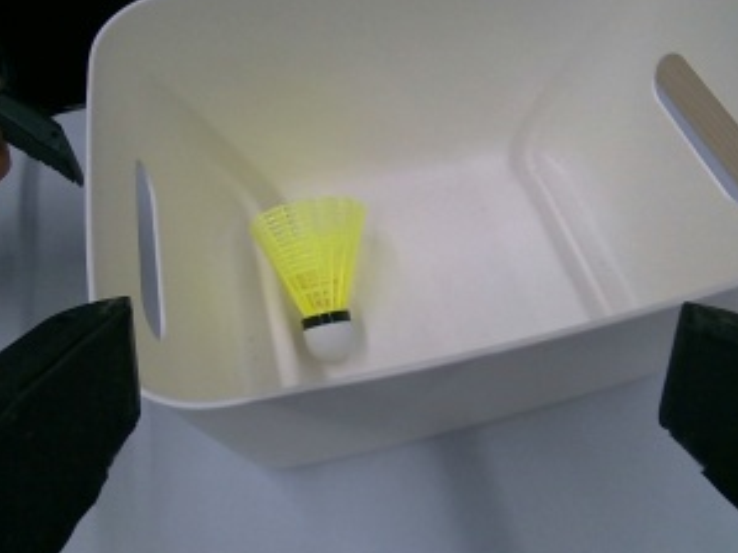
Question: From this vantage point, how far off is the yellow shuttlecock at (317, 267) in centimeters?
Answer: 29.1

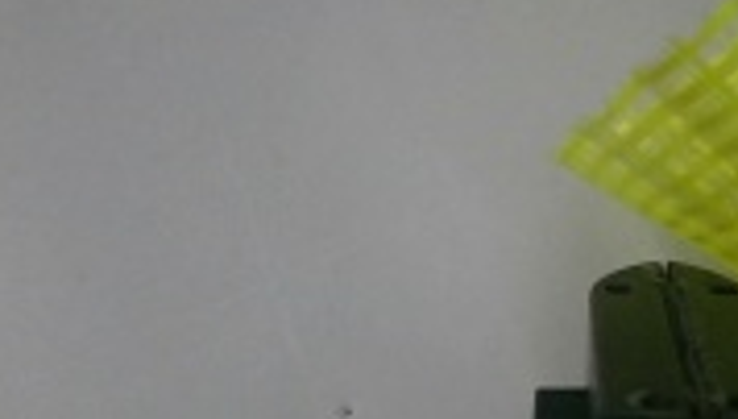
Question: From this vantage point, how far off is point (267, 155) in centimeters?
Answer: 13.8

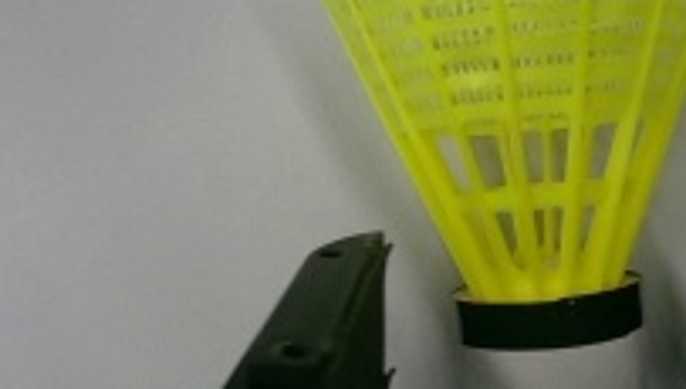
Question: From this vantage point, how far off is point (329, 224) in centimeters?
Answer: 12.4

